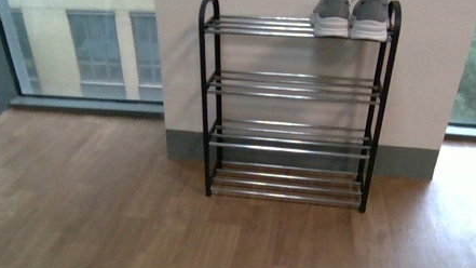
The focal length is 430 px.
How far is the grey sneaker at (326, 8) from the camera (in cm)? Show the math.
True span ≈ 8.5 cm
Edge pixels: (314, 8), (349, 9)
Span in pixels = √((349 − 314)² + (9 − 8)²) = 35 px
Distance = focal length × true span ÷ span in pixels = 430 × 8.5 ÷ 35 = 104.4 cm
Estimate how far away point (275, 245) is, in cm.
108.3
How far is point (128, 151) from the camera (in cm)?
153.5
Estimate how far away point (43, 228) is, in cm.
113.8
